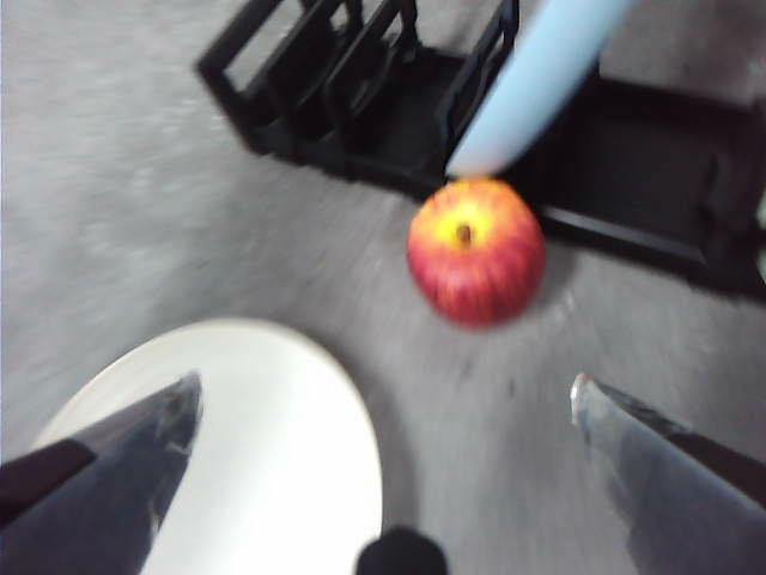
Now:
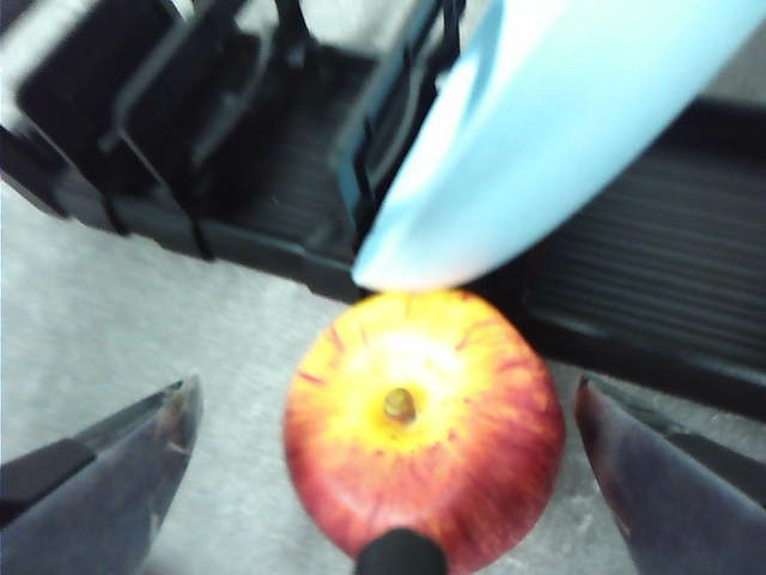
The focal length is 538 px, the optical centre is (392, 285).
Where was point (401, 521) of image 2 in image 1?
[461, 276]
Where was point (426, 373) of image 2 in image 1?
[478, 218]
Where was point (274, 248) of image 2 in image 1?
[394, 172]
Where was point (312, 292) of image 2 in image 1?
[411, 202]
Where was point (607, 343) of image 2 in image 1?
[581, 227]
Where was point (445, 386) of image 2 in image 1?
[486, 223]
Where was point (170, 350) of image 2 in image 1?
[328, 231]
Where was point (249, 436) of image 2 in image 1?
[375, 277]
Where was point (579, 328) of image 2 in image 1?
[567, 219]
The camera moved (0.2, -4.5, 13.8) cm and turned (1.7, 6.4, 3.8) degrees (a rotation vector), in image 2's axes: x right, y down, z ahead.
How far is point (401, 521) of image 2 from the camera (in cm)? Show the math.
Match in image 1: (461, 276)
Lens distortion: small
Corrected for the turn = (461, 276) rotated by (-1.7, -6.4, -3.8) degrees = (400, 289)
Shift in y = 289 - 521 = -232 px
Pixels from centre = 289 - 285 = 4 px
Depth = (focal length × move down - pixels from centre × move ahead) / shift = (538 × (-4.5) - 4 × 13.8) / (-232) = (-2421 - 55.2) / (-232) = -2476.2 / (-232) = 10.7 cm
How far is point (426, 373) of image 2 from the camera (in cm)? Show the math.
Match in image 1: (478, 218)
Lens distortion: small
Corrected for the turn = (478, 218) rotated by (-1.7, -6.4, -3.8) degrees = (413, 231)
Shift in y = 231 - 373 = -142 px
Pixels from centre = 231 - 285 = -54 px
Depth = (focal length × move down - pixels from centre × move ahead) / shift = (538 × (-4.5) - (-54) × 13.8) / (-142) = (-2421 - (-745.2)) / (-142) = -1675.8 / (-142) = 11.8 cm
